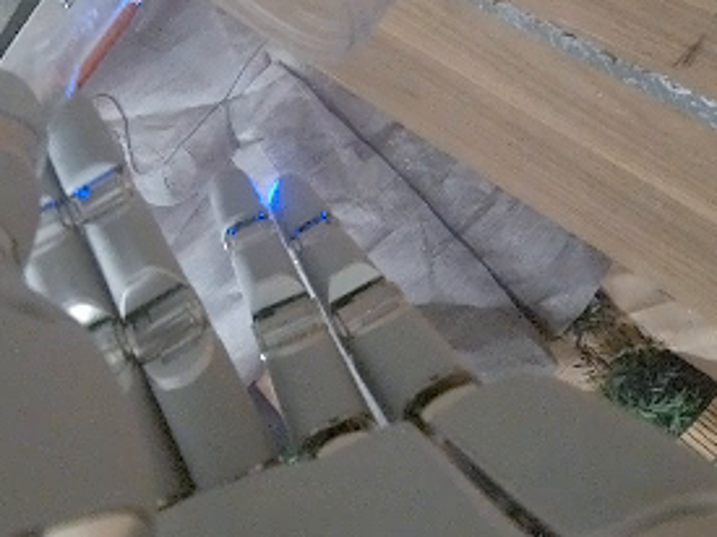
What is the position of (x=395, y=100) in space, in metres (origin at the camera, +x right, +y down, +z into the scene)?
(0.026, -0.142, 0.580)

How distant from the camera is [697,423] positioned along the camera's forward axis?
527 mm

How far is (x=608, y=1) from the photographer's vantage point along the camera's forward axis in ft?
0.982

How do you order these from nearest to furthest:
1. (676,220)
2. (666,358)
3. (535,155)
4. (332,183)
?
(676,220)
(535,155)
(666,358)
(332,183)

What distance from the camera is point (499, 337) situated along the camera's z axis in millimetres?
570

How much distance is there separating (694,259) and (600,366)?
4.53 inches

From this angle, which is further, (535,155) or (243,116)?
(243,116)

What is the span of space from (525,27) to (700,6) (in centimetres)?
9.8

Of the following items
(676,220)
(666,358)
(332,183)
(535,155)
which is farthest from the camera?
(332,183)

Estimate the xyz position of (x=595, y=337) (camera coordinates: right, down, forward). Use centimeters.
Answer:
(19.5, 5.8, 55.5)

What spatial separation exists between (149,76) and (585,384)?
1.866ft

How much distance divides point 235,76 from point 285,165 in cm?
12.6

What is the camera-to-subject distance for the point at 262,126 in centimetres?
65.9

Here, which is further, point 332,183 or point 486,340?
point 332,183

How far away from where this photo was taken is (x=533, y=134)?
458 mm

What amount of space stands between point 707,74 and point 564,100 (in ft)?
0.328

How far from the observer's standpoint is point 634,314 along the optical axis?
56.0 cm

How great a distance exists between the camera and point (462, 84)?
465 mm

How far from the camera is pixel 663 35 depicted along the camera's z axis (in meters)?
0.298

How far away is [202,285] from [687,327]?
0.450 meters

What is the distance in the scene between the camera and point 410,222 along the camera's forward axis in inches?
24.32

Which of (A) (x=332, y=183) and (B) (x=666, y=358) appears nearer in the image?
(B) (x=666, y=358)

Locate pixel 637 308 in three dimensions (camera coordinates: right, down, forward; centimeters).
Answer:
(22.8, 3.5, 56.1)
